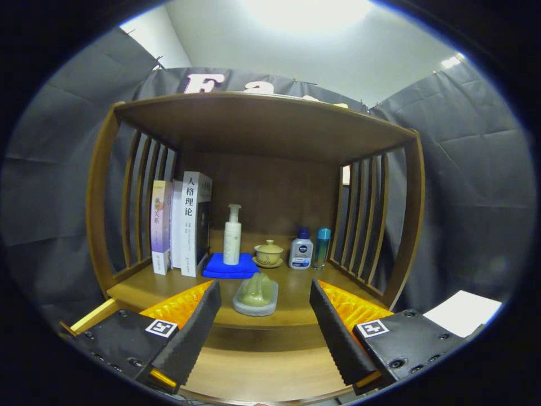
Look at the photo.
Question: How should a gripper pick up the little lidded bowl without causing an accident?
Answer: Hold it gently by the body and keep it level, since the lid could slip off.

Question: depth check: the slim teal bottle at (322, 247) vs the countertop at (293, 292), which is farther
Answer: slim teal bottle

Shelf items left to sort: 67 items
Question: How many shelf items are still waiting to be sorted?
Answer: There are 67 items still waiting to be sorted.

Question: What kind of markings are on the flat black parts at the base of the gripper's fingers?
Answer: Black-and-white square tags

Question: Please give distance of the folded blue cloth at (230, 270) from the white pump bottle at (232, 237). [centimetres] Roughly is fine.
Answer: 10

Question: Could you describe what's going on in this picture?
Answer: A two-fingered gripper is facing a wooden shelf with slatted sides, set in front of dark draped sheeting. The shelf holds some upright books, a few bottles, a lidded bowl, a blue cloth and a greenish object on a small tray.

